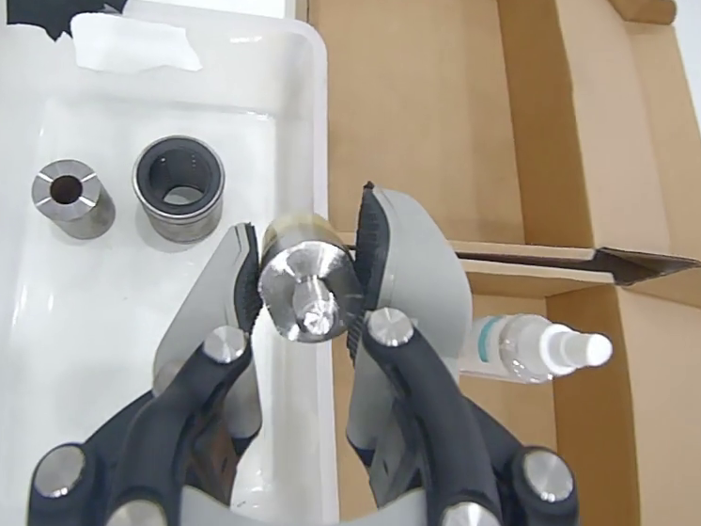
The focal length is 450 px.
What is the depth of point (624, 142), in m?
0.41
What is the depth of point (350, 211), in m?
0.35
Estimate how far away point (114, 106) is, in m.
0.33
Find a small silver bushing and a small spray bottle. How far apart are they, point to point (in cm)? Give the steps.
Small silver bushing: pixel (71, 202), depth ≈ 27.7 cm
Small spray bottle: pixel (537, 350), depth ≈ 23.6 cm
Difference across the image ≈ 28.3 cm
Depth difference = 27.7 − 23.6 = 4.1 cm
Total distance = √(difference across the image² + depth difference²) = √(28.3² + 4.1²) = 28.6 cm
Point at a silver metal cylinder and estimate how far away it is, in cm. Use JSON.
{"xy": [301, 297], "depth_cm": 11.0}
